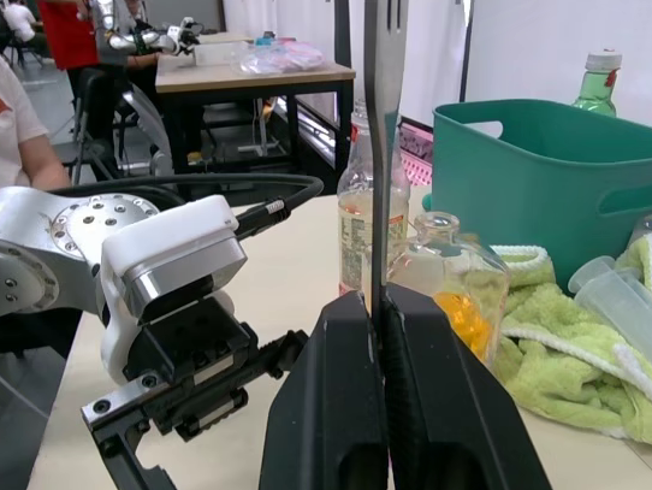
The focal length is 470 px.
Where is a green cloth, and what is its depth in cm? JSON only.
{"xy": [549, 381], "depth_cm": 33.8}
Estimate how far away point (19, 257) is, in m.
0.243
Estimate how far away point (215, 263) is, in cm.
18.3
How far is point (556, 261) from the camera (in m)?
0.425
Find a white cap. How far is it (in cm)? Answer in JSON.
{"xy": [605, 60], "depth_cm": 59.3}
